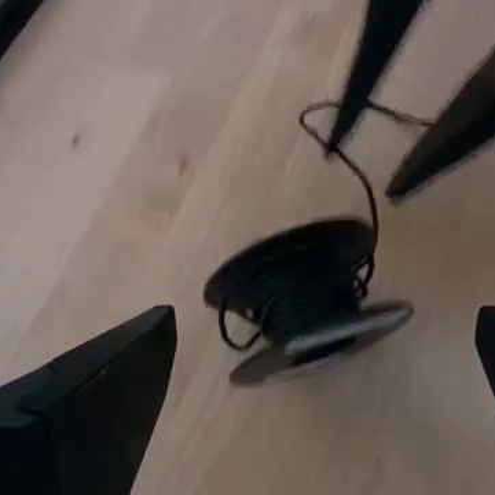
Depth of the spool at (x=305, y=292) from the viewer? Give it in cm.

15.5

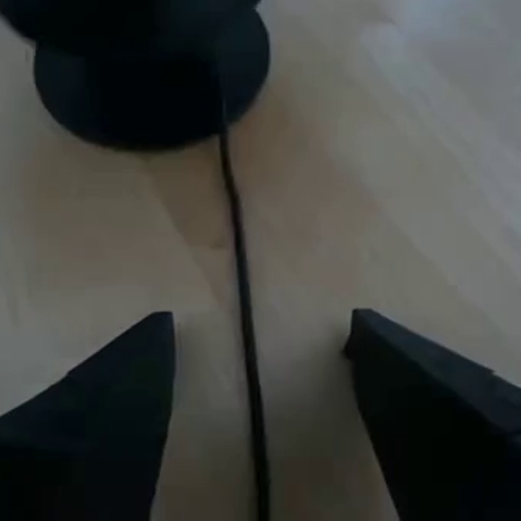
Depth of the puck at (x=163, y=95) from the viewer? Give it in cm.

13.1

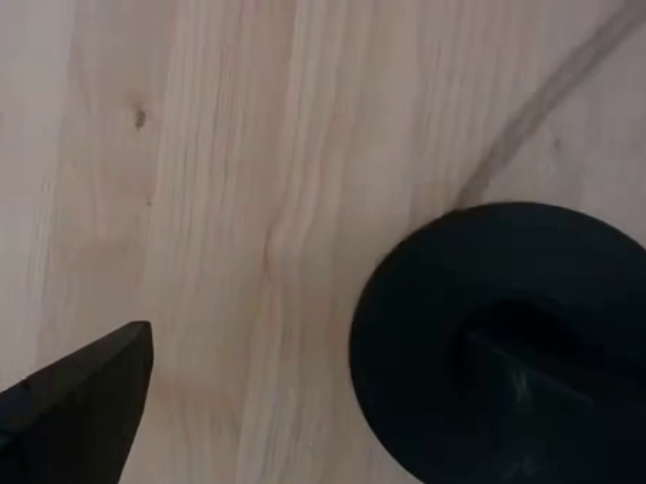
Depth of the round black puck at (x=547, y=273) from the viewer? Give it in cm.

11.2

